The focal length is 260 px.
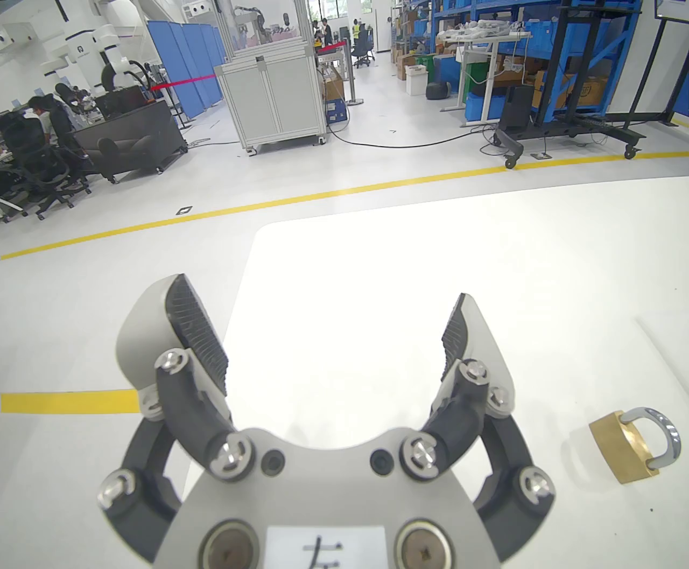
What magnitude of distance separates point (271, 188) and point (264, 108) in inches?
43.01

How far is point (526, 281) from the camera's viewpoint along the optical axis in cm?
29.3

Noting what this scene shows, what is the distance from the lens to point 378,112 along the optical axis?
3.462 meters

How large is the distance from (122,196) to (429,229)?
139.78 inches

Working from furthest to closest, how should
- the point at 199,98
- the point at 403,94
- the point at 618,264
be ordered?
1. the point at 199,98
2. the point at 403,94
3. the point at 618,264

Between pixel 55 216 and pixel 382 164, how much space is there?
3.718 meters

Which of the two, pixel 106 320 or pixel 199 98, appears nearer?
pixel 106 320

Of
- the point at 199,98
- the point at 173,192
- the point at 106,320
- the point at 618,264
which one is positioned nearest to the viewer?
the point at 618,264

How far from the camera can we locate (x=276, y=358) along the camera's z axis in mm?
270

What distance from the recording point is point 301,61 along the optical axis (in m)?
2.393

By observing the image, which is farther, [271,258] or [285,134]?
[285,134]

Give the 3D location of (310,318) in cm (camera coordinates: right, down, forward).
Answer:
(-2.9, 3.9, 30.0)

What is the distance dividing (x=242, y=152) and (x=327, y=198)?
181.4 centimetres

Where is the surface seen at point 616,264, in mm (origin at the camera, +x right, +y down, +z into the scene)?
(339, -24, 288)

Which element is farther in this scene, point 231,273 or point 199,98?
point 199,98

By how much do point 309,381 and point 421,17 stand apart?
757.6 centimetres

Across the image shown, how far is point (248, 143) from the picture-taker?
2832 mm

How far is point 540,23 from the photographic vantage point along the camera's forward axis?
1.909 metres

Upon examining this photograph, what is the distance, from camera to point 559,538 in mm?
149

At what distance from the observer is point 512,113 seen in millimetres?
1866

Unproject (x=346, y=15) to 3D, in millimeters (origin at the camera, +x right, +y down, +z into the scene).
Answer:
(263, -6181, 5537)

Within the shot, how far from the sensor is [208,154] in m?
3.272

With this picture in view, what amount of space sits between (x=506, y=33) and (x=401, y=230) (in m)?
3.210
